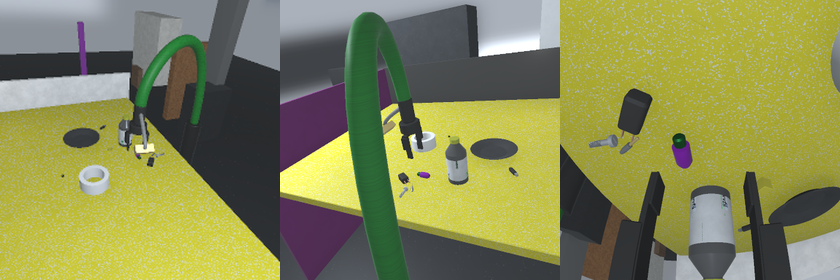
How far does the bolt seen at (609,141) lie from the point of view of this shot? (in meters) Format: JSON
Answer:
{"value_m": 0.188}
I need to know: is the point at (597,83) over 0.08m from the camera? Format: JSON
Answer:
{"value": true}
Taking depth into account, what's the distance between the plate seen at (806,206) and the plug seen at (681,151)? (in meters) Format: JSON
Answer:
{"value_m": 0.316}
